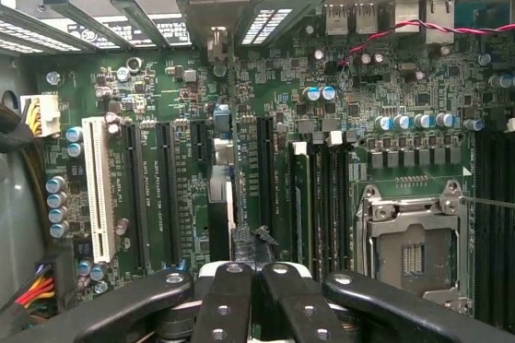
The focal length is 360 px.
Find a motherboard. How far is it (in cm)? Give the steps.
Location: (338, 155)
Opposite edges: (45, 150), (477, 163)
Apparent size = √((477 - 45)² + (163 - 150)²) = 432 px
True size ≈ 27.6 cm
Distance from the camera = focal length · true size / apparent size = 360 · 27.6 / 432 = 23.0 cm
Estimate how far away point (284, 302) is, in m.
0.09
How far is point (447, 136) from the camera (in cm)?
23.4
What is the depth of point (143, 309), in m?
0.09
